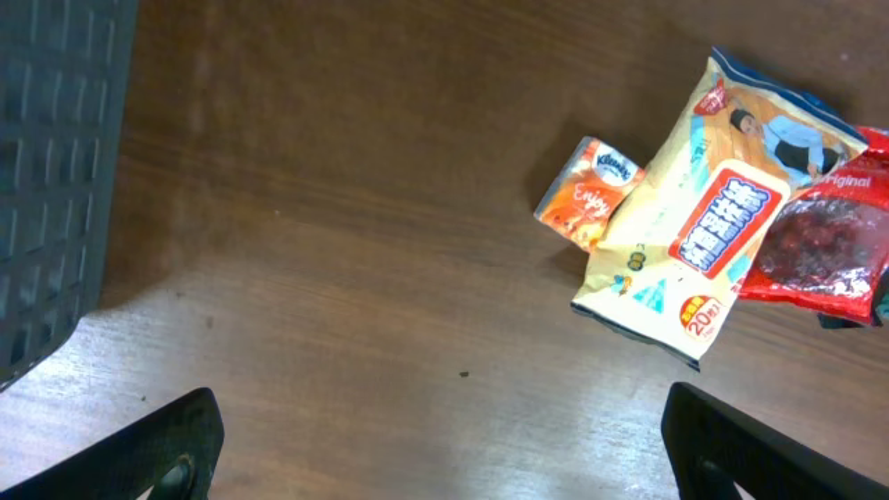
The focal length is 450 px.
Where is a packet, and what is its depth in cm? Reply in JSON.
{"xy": [757, 140], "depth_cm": 31.5}
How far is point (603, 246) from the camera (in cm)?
35.6
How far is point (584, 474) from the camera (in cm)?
42.4
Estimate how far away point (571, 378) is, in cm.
40.2
